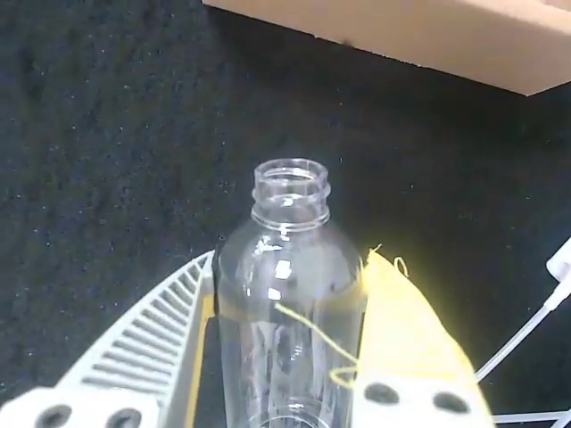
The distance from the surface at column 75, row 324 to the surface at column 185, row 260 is 53 mm.
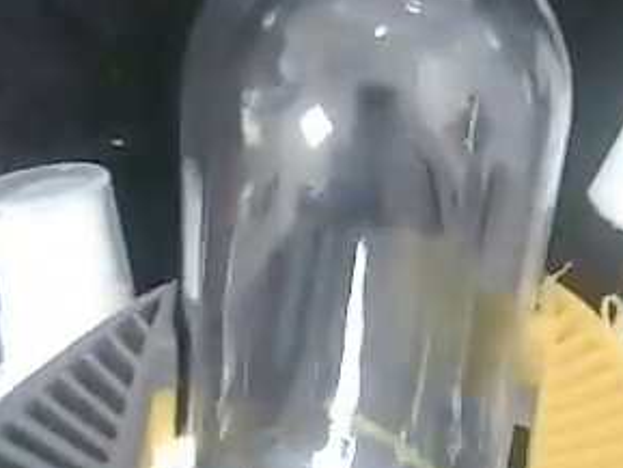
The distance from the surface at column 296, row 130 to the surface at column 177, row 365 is 40 mm.
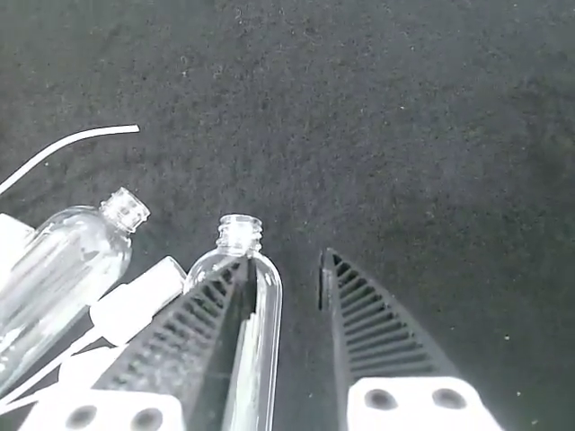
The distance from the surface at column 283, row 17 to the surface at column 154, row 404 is 223 mm.
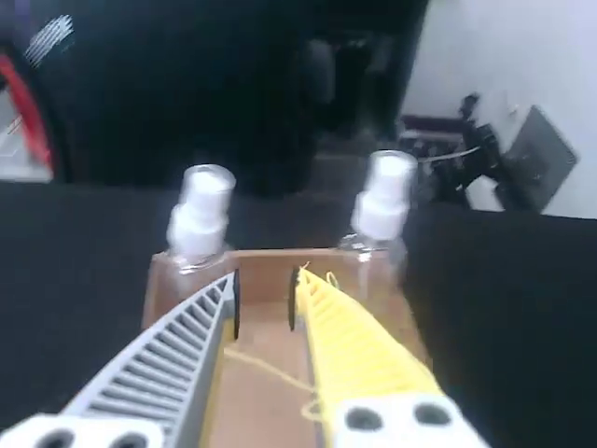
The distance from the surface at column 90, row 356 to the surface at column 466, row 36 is 1683 mm.
